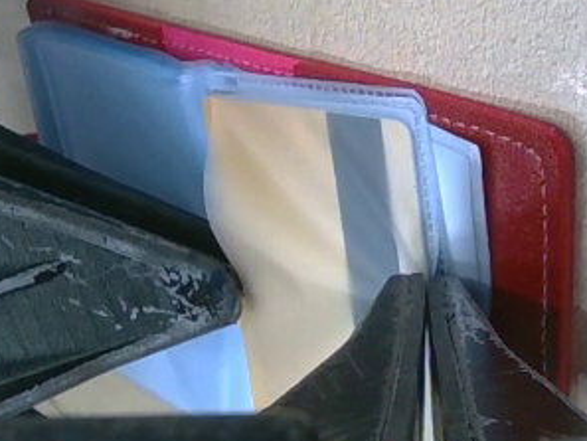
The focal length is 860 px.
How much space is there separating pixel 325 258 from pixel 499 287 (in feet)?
0.126

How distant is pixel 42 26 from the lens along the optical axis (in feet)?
0.723

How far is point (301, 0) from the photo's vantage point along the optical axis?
0.155 metres

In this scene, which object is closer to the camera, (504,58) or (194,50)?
(504,58)

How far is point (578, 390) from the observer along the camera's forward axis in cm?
14.0

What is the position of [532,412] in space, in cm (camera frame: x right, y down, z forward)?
(2.4, 1.9, 8.4)

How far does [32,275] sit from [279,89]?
2.46 inches

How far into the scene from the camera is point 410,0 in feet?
0.440

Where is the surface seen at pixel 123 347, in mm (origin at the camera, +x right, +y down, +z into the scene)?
(-34, 25, 187)

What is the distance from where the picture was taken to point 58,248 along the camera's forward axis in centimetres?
18.1

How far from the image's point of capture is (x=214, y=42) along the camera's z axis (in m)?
0.176

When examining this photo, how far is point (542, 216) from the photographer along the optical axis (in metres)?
0.128

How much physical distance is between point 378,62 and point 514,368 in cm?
6.7

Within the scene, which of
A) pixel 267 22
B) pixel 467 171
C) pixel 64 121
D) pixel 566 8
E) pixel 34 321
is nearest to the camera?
pixel 566 8

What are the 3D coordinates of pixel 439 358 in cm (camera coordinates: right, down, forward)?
(1.8, 1.7, 10.6)

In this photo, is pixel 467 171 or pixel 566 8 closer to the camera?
pixel 566 8

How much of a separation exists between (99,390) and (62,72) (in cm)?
14.0

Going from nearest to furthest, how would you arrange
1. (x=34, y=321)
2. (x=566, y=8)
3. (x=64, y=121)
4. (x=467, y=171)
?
(x=566, y=8)
(x=467, y=171)
(x=34, y=321)
(x=64, y=121)

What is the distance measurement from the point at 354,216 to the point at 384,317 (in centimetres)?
4.3

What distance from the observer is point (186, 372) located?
229mm

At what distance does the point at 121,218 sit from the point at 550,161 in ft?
0.322

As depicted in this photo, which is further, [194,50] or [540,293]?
[194,50]

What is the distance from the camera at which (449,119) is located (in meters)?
0.135
